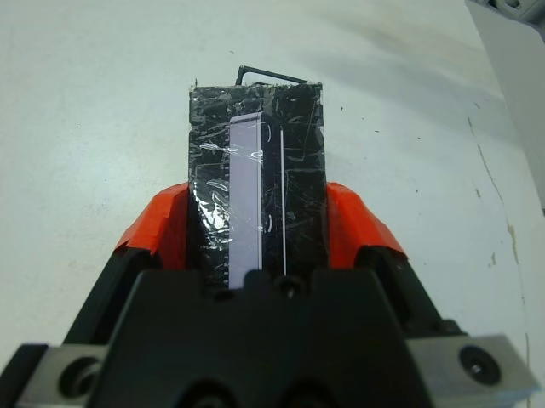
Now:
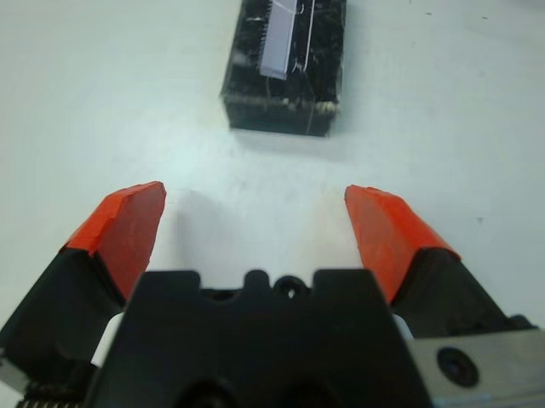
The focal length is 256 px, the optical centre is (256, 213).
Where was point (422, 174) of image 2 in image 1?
hidden
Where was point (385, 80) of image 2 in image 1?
hidden
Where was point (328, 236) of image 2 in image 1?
hidden
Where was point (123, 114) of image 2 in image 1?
[79, 207]
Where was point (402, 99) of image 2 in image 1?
hidden
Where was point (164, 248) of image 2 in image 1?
hidden
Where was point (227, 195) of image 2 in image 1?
hidden
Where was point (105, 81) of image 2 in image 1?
[58, 165]
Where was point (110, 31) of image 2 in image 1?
[67, 105]
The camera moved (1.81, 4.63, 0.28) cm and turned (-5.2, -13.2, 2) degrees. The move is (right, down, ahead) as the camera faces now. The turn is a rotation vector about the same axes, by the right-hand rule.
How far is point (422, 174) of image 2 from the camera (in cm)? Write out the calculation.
Match in image 1: hidden, so can't triangulate
Estimated depth: about 13.1 cm
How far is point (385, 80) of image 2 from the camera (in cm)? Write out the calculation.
Match in image 1: hidden, so can't triangulate
Estimated depth: about 15.0 cm
